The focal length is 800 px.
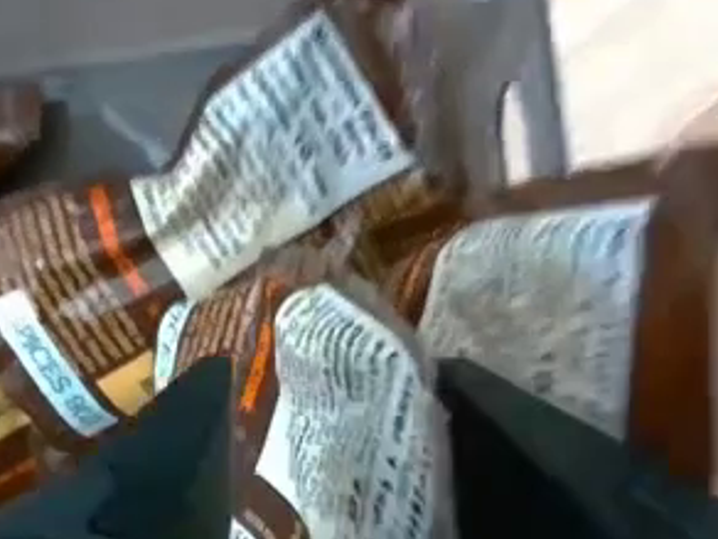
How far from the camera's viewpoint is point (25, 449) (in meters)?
0.178

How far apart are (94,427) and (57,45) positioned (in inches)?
3.85

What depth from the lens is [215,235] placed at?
162 mm

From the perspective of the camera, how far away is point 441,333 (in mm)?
118

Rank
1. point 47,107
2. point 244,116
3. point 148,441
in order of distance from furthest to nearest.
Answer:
point 47,107 → point 244,116 → point 148,441

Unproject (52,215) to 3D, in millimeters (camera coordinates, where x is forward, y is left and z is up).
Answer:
(163, 66, 12)

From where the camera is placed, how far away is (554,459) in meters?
0.078

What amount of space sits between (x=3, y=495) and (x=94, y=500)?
5.32 inches

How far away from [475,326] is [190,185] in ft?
0.243

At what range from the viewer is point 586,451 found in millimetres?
79

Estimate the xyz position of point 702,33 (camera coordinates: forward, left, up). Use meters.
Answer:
(0.201, -0.080, 0.056)

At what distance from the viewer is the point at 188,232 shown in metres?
0.162

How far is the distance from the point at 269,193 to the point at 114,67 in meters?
0.069

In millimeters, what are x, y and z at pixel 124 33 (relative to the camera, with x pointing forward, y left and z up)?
(194, 59, 60)

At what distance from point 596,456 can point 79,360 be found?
11.8 centimetres

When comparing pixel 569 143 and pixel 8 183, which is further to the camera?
pixel 569 143

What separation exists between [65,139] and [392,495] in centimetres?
14.0

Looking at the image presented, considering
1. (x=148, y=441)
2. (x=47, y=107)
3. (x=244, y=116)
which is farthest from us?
(x=47, y=107)

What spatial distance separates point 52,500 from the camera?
6.3 cm

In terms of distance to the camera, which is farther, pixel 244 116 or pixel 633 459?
pixel 244 116

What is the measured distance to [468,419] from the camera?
9.4 cm

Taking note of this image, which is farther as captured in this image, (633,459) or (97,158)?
(97,158)

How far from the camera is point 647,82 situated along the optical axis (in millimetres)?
201
